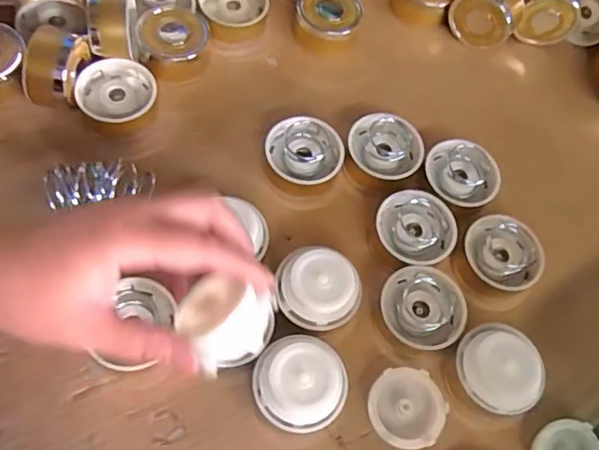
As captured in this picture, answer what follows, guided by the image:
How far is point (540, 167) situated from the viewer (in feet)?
1.85

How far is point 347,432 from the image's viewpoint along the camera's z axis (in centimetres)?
43.3

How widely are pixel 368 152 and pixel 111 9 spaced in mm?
265

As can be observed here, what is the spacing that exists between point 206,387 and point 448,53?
0.42 m

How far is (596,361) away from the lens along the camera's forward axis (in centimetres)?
48.4

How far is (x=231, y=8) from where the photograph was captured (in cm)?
58.4

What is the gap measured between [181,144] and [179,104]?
42 millimetres

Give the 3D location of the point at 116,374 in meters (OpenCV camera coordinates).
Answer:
(-0.137, 0.111, 0.433)

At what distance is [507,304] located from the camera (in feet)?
1.62

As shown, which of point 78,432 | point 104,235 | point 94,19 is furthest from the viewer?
point 94,19

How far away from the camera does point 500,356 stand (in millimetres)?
424

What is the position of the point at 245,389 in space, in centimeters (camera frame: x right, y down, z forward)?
(-4.1, 12.5, 43.9)

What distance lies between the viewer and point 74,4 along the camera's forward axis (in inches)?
20.41

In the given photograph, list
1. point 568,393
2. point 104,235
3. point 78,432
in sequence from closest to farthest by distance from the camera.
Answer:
1. point 104,235
2. point 78,432
3. point 568,393

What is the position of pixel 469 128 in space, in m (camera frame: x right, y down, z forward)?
(0.168, -0.095, 0.572)

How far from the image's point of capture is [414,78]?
598mm

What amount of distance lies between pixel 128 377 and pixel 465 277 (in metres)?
0.28

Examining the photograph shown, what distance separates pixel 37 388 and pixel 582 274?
1.511ft

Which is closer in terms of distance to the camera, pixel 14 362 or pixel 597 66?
pixel 14 362

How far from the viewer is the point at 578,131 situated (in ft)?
1.94

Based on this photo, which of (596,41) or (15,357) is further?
(596,41)

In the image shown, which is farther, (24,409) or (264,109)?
(264,109)

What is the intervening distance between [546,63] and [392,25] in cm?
17.0
